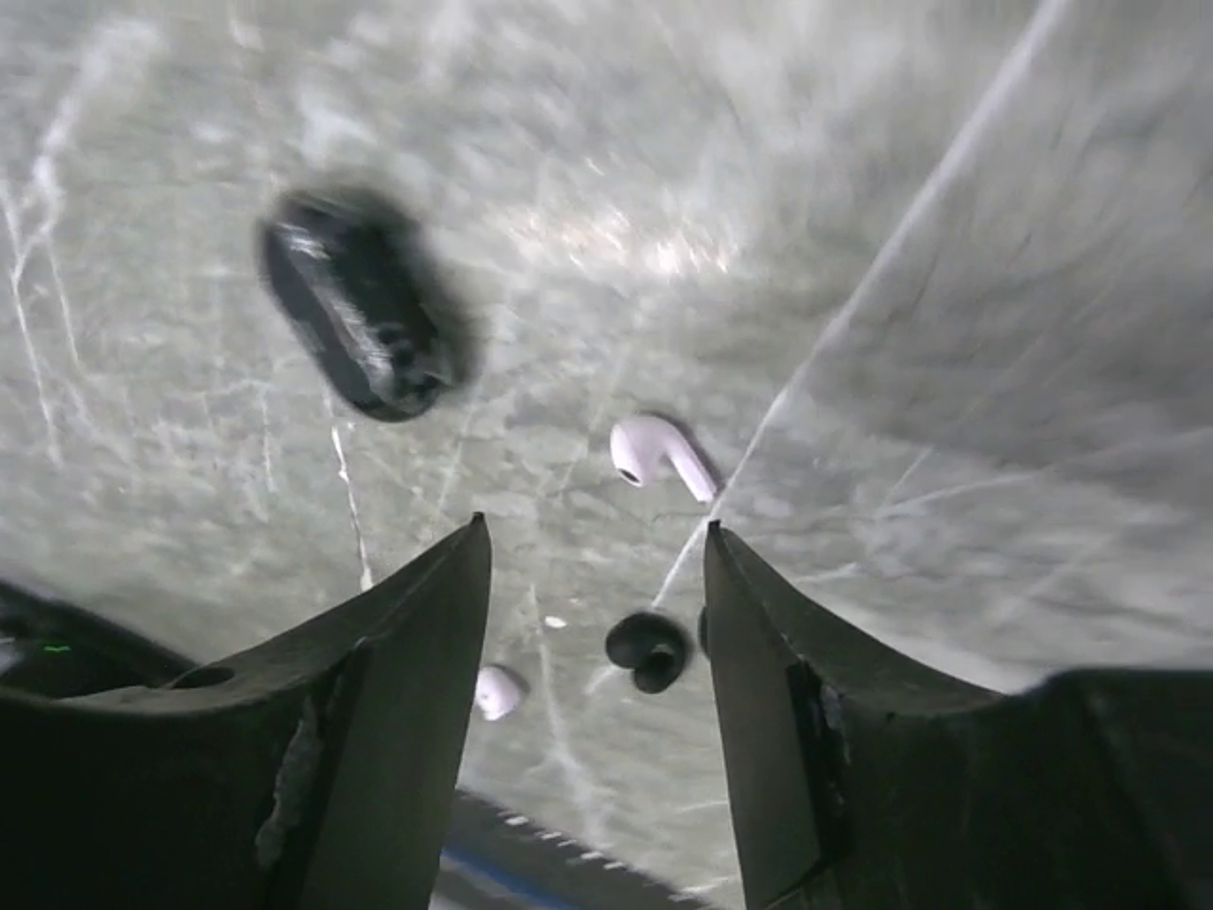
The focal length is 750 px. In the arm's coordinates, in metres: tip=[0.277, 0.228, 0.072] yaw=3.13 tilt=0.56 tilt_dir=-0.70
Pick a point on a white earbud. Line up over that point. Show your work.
White earbud: at (641, 436)
Spot straight below the gripper: (696, 423)
Offset right in the picture ≈ -0.014 m
Offset up in the picture ≈ -0.006 m
Picture right, in the arm's axes = (cos(yaw), sin(yaw)) = (cos(3.13), sin(3.13)) = (-1.000, 0.012)
Picture up, in the arm's axes = (-sin(yaw), cos(yaw)) = (-0.012, -1.000)
Move = offset right × picture right + offset up × picture up = -0.014 × (-1.000, 0.012) + (-0.006) × (-0.012, -1.000) = (0.014, 0.006) m
New position = tip + move = (0.277, 0.228) + (0.014, 0.006) = (0.291, 0.234) m
Length of the move = √(0.014² + 0.006²) = 0.015 m
Lined up already (within 0.02 m)? 0.015 < 0.02, so yes
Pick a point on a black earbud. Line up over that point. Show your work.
Black earbud: at (647, 643)
Spot straight below the gripper: (696, 423)
Offset right in the picture ≈ -0.009 m
Offset up in the picture ≈ -0.076 m
Picture right, in the arm's axes = (cos(yaw), sin(yaw)) = (cos(3.13), sin(3.13)) = (-1.000, 0.012)
Picture up, in the arm's axes = (-sin(yaw), cos(yaw)) = (-0.012, -1.000)
Move = offset right × picture right + offset up × picture up = -0.009 × (-1.000, 0.012) + (-0.076) × (-0.012, -1.000) = (0.010, 0.076) m
New position = tip + move = (0.277, 0.228) + (0.010, 0.076) = (0.287, 0.304) m
Length of the move = √(0.010² + 0.076²) = 0.077 m
Lined up already (within 0.02 m)? 0.077 ≥ 0.02, so no
